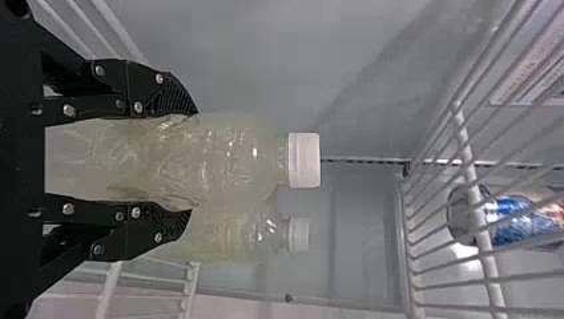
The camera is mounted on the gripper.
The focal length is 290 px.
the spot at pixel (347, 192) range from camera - 43.1 centimetres.
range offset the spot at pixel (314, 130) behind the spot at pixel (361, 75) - 9.2 centimetres.
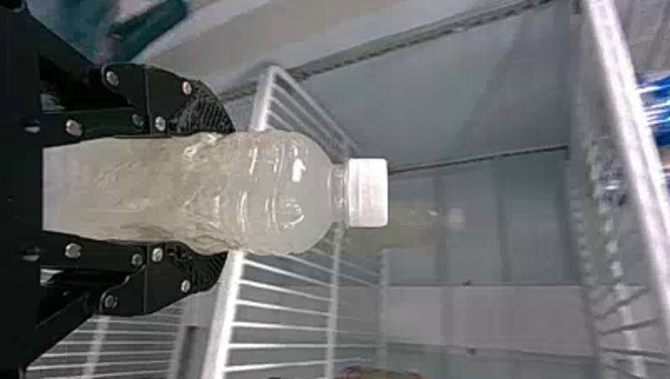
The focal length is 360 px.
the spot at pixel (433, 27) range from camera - 32.7 centimetres.
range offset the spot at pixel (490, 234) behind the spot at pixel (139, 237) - 40.2 centimetres.
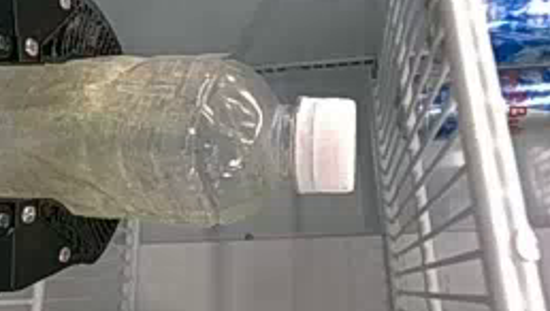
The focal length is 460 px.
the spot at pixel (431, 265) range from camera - 28.5 centimetres.
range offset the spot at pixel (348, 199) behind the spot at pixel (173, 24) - 8.6 centimetres.
